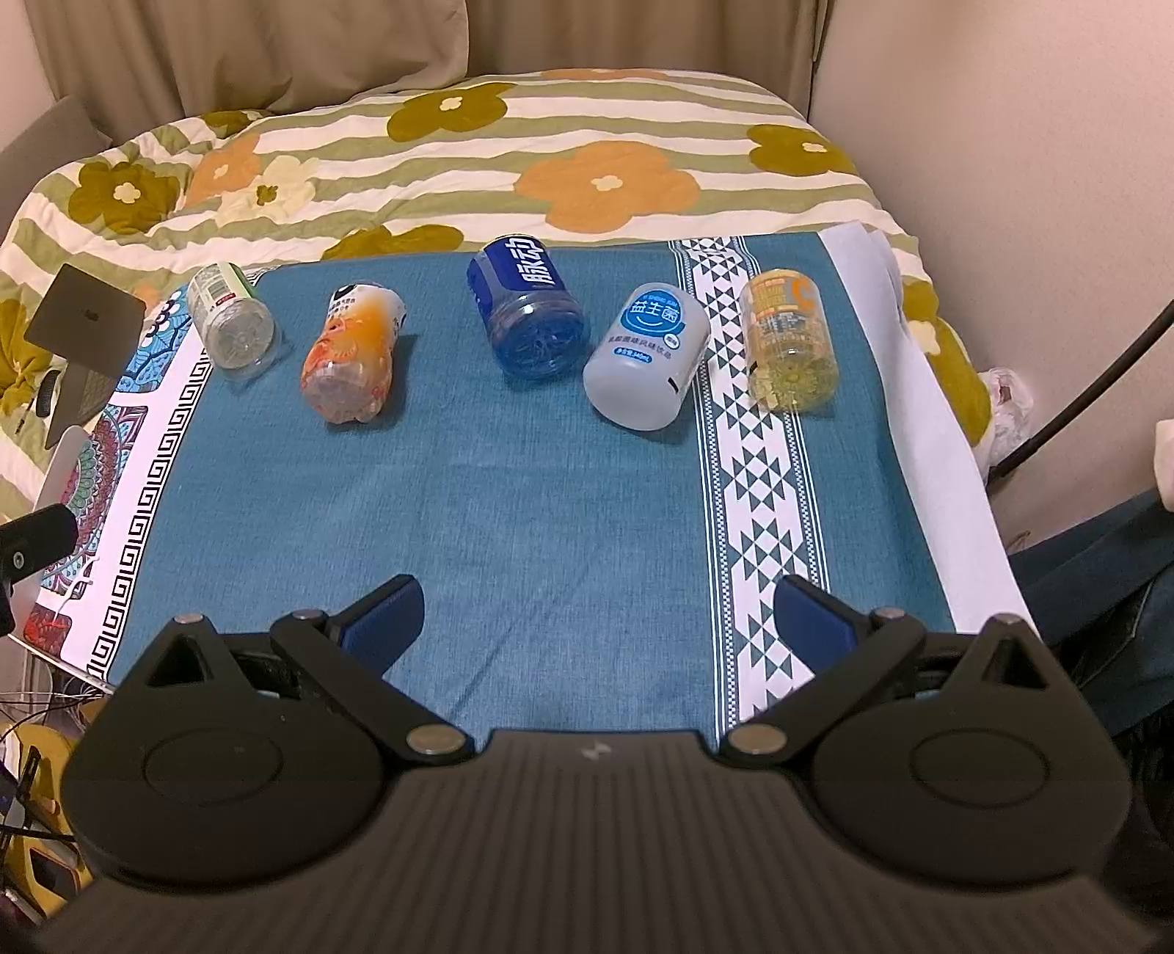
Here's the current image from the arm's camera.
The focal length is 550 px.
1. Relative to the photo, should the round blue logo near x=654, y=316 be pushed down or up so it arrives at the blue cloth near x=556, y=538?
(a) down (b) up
a
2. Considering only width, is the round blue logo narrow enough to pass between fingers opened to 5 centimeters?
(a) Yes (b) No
a
